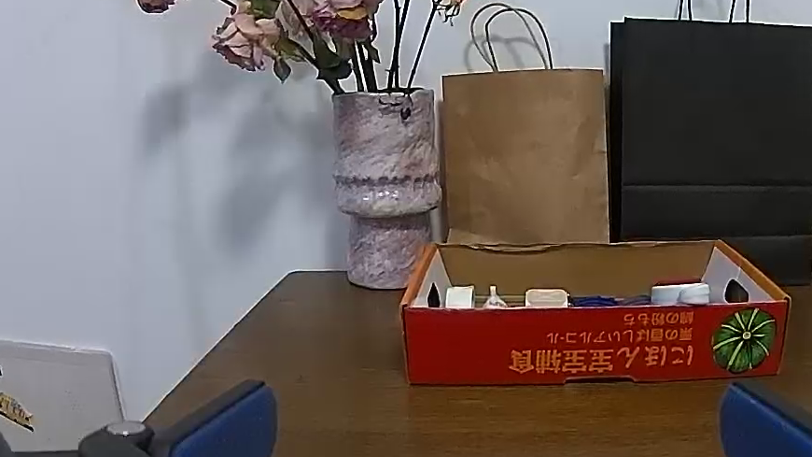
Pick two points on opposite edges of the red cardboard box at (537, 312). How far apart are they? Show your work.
Actual span ≈ 32.2 cm
Opposite edges: (401, 315), (788, 309)
Span in the image = sqrt((788 - 401)^2 + (315 - 309)^2) = 387 px
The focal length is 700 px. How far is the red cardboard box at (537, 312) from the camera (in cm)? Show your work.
Depth = focal length * actual span / span in the image = 700 * 32.2 / 387 = 58.2 cm
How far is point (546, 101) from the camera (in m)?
0.85
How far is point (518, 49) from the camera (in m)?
0.90
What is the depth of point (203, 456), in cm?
10.6
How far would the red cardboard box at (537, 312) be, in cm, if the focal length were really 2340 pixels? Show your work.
Depth = focal length * actual span / span in the image = 2340 * 32.2 / 387 = 194.7 cm
